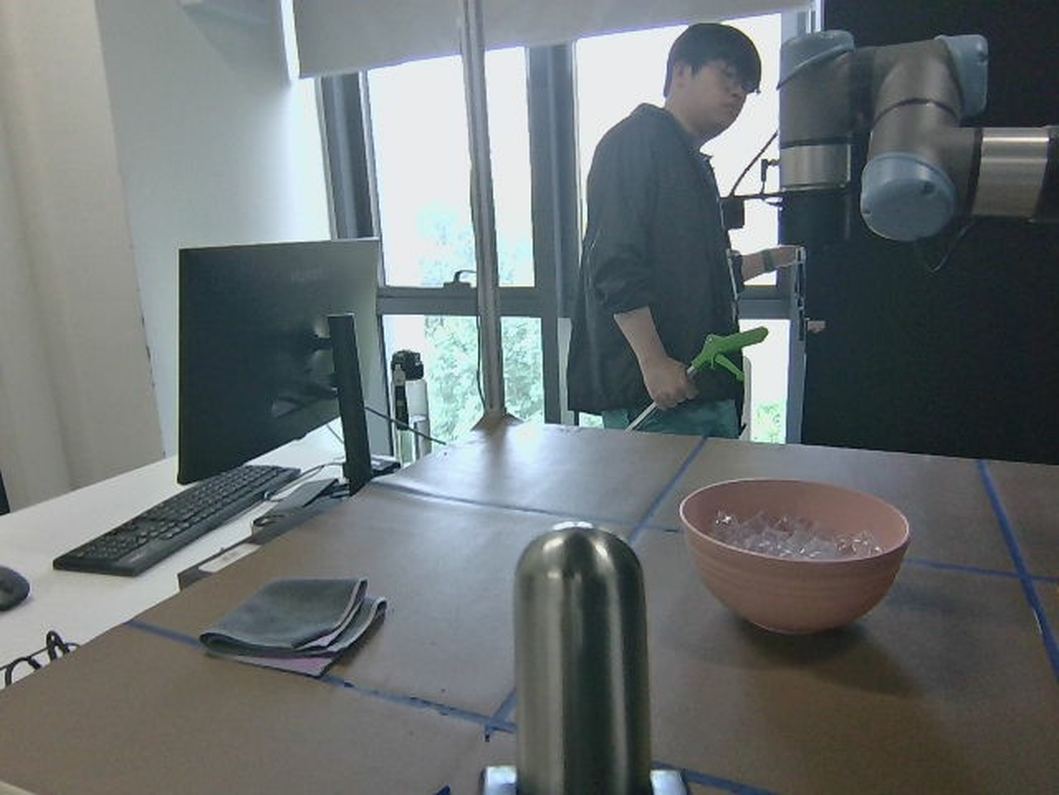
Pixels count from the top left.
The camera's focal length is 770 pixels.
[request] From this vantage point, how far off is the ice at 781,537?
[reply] It's 74.2 cm away.
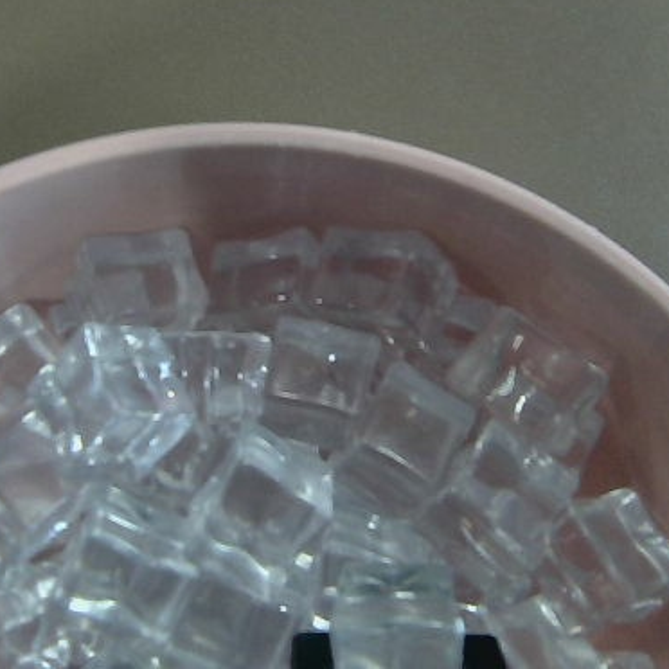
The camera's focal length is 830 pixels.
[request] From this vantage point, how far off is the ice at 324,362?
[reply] It's 17.5 cm away.
